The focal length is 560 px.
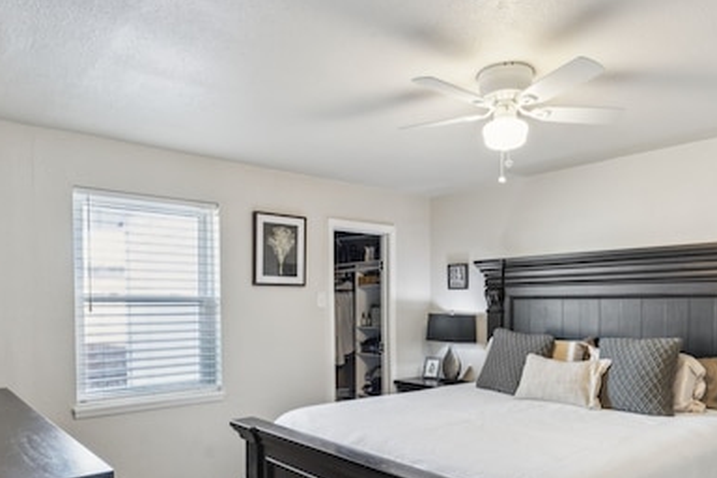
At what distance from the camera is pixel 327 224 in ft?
14.9

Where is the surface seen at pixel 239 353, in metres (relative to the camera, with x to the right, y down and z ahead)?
(-0.83, 0.83, 3.99)

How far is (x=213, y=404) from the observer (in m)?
3.82

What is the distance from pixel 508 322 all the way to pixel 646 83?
227cm

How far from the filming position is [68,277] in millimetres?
3376

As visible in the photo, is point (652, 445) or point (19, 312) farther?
point (19, 312)

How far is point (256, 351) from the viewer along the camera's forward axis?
4.07 meters

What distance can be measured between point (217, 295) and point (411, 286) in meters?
1.89

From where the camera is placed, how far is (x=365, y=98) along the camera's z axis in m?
2.83

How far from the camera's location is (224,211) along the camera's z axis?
4025 millimetres

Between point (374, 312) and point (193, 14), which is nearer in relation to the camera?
point (193, 14)

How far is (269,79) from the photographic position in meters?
2.65

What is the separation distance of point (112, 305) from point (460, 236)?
2870 millimetres

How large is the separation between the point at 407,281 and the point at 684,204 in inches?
92.3

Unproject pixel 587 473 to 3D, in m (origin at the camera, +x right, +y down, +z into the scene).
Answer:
(0.81, 0.83, 1.87)

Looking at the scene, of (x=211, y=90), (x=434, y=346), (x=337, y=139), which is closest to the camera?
(x=211, y=90)

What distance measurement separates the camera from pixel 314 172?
14.4 ft

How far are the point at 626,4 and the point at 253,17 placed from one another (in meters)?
1.28

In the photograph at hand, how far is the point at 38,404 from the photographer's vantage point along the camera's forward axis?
321 cm

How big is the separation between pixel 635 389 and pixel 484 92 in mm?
1784

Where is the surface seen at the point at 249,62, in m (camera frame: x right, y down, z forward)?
(-0.44, -0.72, 2.48)

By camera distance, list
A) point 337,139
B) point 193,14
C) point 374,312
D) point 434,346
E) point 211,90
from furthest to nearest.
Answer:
point 374,312, point 434,346, point 337,139, point 211,90, point 193,14

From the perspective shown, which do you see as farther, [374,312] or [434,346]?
[374,312]
